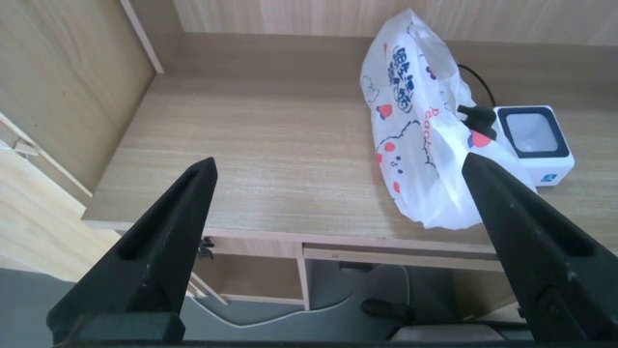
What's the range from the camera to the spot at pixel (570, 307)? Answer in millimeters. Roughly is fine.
73 mm

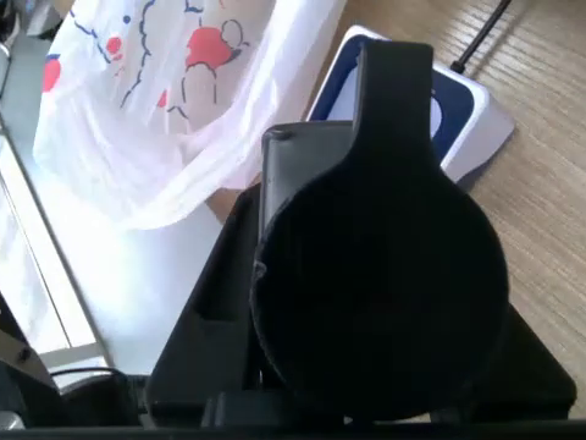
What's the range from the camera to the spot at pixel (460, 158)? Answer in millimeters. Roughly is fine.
202 mm

